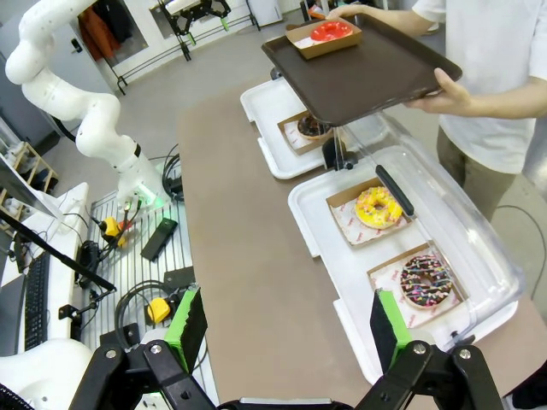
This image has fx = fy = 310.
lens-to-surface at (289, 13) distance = 356cm
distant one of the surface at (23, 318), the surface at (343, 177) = the surface at (23, 318)
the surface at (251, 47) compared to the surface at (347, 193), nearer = the surface at (347, 193)
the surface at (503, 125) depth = 55cm
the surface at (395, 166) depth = 65cm
